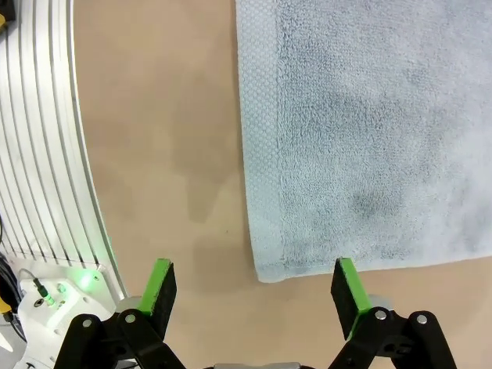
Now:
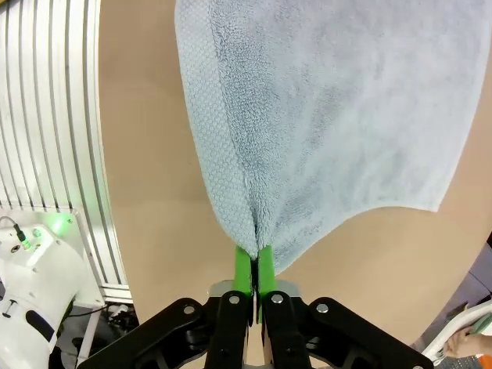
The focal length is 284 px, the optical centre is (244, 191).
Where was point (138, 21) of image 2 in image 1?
[122, 13]
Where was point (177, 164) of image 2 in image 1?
[207, 231]
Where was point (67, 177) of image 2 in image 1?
[89, 228]
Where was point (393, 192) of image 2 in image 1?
out of view
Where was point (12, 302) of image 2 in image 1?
[29, 365]
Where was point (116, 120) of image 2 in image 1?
[108, 167]
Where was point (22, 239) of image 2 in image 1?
[44, 294]
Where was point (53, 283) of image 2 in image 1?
hidden
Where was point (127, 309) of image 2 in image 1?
hidden
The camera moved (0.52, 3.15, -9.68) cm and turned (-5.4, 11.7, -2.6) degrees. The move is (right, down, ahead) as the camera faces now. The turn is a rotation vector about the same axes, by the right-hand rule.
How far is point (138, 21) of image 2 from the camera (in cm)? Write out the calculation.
In image 1: (122, 13)
Lens distortion: too large to triangulate
Depth by eye ≈ 19.2 cm
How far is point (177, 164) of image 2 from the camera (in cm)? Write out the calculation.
In image 1: (207, 231)
Lens distortion: small
Without the rotation = (207, 231) rotated by (5.4, -11.7, 2.6) degrees = (145, 202)
Shift in y = 202 - 164 = 38 px
Pixels from centre = 202 - 191 = 11 px
Depth = (focal length * move down - pixels from centre * move ahead) / shift = (284 * 3.15 - 11 * (-9.68)) / 38 = (894.6 - (-106.48)) / 38 = 1001.08 / 38 = 26.3 cm
